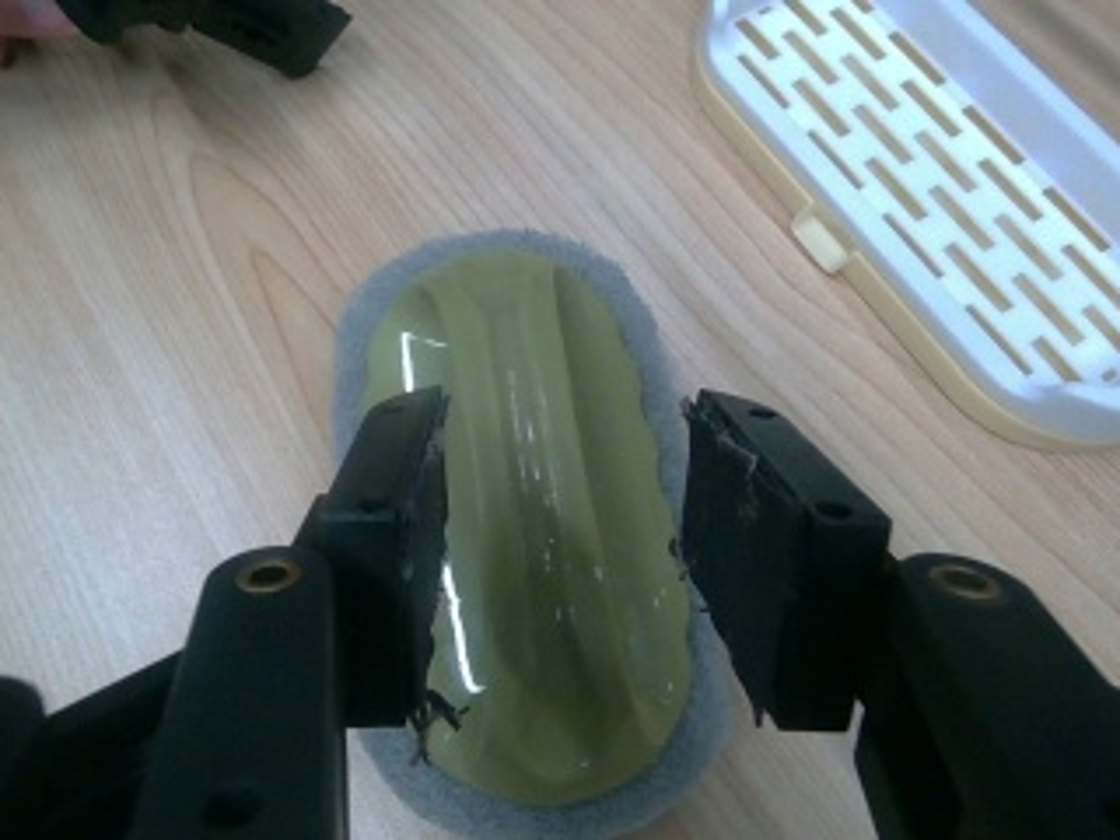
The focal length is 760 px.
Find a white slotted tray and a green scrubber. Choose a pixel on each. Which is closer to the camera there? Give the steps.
White slotted tray: pixel (978, 194), depth ≈ 20.5 cm
Green scrubber: pixel (540, 526), depth ≈ 14.3 cm
Depths: 14.3 < 20.5
Answer: green scrubber
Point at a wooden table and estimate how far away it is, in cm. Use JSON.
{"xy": [15, 351], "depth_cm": 20.0}
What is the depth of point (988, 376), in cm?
18.5
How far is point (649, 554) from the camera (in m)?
0.145
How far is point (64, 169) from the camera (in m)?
0.220
